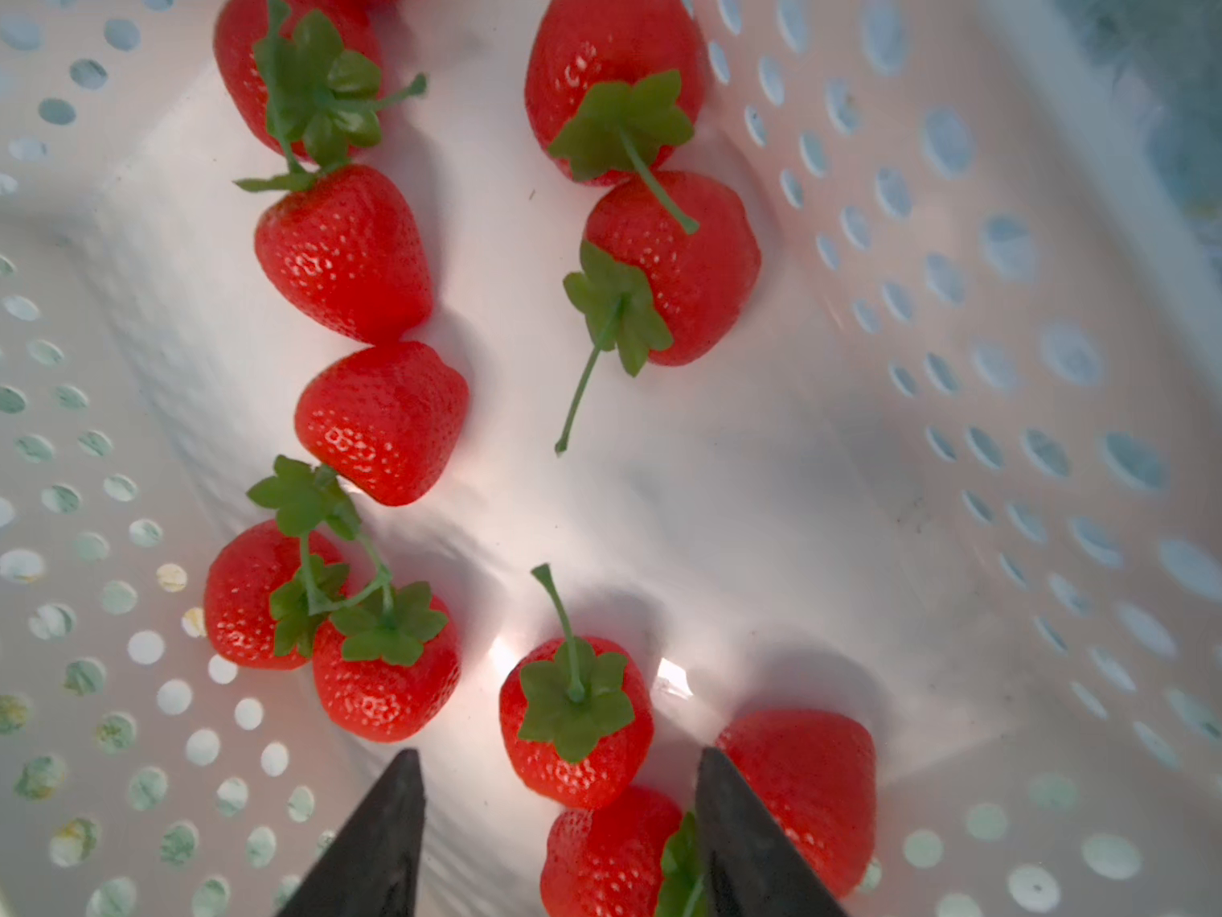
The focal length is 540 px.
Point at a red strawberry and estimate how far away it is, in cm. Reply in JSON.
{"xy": [383, 407], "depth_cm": 13.8}
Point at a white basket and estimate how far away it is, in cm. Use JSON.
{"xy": [780, 520], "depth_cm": 14.7}
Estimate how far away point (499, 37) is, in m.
0.149
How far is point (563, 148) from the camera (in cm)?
12.0
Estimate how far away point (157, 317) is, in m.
0.180
